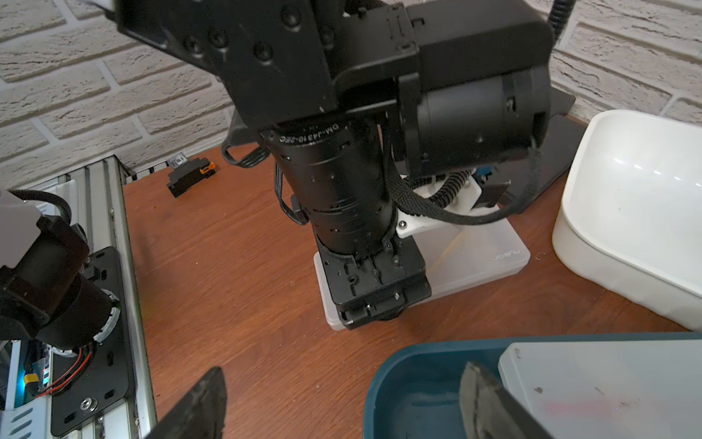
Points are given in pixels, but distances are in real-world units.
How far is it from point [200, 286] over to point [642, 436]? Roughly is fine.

About 41 cm, straight-line.

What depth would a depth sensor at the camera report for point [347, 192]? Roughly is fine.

About 16 cm from the camera.

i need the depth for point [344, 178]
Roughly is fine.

Close to 15 cm.

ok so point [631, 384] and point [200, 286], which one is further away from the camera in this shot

Point [200, 286], I'd say.

